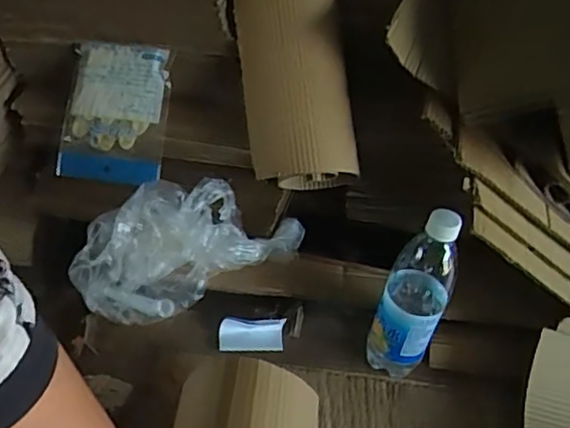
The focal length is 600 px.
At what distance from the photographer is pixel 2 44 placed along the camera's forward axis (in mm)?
799

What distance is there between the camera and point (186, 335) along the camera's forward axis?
71.5 cm

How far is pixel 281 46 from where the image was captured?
0.788 m

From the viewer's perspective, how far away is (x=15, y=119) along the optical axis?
2.609 feet

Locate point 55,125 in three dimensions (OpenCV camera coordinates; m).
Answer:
(-0.299, -0.116, 0.779)

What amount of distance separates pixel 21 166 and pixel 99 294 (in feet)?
0.756

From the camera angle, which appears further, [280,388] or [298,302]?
[298,302]

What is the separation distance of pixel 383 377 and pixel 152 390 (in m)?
0.272

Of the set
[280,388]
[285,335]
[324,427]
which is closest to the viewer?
[280,388]

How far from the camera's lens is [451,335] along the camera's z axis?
74.6 cm

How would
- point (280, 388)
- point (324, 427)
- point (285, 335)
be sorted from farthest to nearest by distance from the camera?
1. point (285, 335)
2. point (324, 427)
3. point (280, 388)

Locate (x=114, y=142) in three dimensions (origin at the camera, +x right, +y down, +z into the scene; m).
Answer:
(-0.213, -0.089, 0.746)

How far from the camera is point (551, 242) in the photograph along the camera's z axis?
72.7 centimetres

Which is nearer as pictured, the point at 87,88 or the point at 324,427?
the point at 324,427

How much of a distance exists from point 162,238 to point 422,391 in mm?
354

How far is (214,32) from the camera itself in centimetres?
73.6

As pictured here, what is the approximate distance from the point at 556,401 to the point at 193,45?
1.950 feet

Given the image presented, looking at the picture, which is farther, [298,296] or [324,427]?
[298,296]

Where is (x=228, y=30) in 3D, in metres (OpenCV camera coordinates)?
(-0.070, -0.225, 0.737)

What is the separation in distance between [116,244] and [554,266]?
51.4 cm

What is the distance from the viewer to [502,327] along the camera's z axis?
2.417 ft

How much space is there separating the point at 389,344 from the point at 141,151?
15.13 inches

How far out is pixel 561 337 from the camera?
2.250ft
